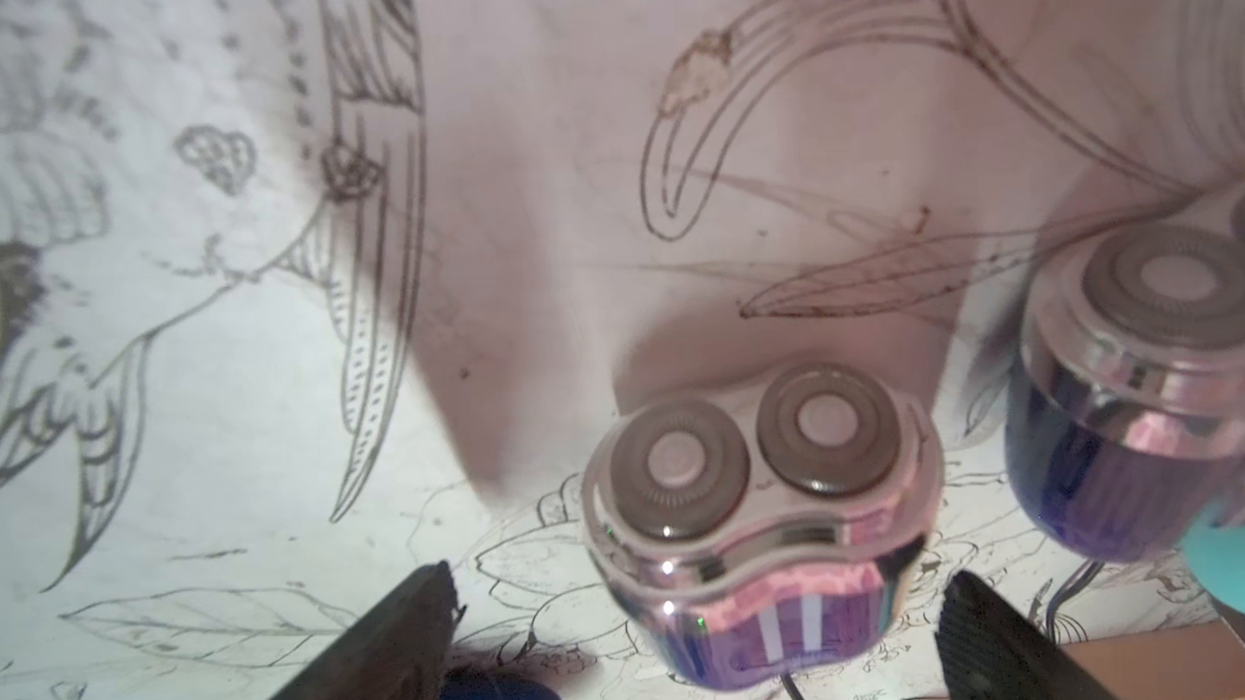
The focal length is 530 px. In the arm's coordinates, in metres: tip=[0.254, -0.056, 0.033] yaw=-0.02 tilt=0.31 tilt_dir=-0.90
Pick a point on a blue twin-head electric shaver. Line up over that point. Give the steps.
Blue twin-head electric shaver: at (754, 531)
Where the gripper would land: (700, 600)
Error right in the picture ≈ 0.006 m
Error up in the picture ≈ 0.027 m
Picture right, in the arm's axes = (cos(yaw), sin(yaw)) = (cos(-0.02), sin(-0.02)) = (1.000, -0.020)
Picture up, in the arm's axes = (-sin(yaw), cos(yaw)) = (0.020, 1.000)
Move = error right · picture right + error up · picture up = 0.006 · (1.000, -0.020) + 0.027 · (0.020, 1.000) = (0.007, 0.027) m
Goal = tip + move = (0.254, -0.056) + (0.007, 0.027) = (0.261, -0.029) m
Length of the move = √(0.007² + 0.027²) = 0.028 m
Lined up already (within 0.02 m)? 0.028 ≥ 0.02, so no
